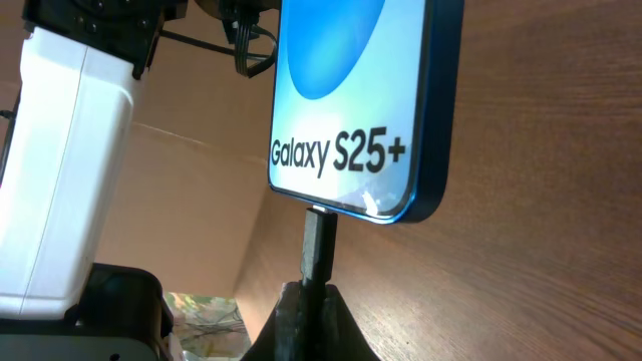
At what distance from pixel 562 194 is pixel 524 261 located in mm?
66

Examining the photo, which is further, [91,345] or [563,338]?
[563,338]

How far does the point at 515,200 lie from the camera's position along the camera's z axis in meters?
0.305

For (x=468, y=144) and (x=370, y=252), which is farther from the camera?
(x=370, y=252)

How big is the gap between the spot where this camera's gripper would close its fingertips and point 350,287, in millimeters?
411

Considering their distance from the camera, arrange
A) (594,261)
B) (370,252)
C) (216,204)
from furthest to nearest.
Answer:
(216,204) > (370,252) > (594,261)

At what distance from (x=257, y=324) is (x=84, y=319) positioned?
55.0 cm

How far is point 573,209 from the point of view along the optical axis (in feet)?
0.859

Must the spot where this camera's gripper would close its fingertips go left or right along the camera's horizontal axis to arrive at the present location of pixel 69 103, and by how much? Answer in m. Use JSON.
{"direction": "left", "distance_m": 0.145}

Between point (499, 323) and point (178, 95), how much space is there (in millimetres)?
773

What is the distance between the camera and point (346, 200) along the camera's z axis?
75 mm

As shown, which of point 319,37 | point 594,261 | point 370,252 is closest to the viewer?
point 319,37

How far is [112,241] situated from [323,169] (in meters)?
0.890

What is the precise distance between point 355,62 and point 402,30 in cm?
1.4

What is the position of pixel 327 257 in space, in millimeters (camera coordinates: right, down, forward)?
(3, 21, 88)

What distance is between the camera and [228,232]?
2.947 ft

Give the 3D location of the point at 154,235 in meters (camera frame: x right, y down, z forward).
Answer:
(-0.419, 0.143, 0.832)

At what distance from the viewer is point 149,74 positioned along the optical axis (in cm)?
74.7

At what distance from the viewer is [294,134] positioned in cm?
9.8

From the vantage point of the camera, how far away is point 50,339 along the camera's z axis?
209mm

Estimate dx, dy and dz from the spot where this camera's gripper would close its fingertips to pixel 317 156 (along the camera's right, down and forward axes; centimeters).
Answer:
(0.0, -4.1, -0.8)

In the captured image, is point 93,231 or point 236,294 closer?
point 93,231

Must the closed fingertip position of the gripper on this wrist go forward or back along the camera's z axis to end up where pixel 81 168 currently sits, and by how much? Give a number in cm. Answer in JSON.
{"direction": "forward", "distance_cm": 10.5}

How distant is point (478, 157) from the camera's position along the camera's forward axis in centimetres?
35.0

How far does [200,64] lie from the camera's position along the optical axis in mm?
783

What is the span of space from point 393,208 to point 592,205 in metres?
0.275

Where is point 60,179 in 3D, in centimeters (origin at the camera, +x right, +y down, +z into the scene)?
(-15.7, 0.0, 19.7)
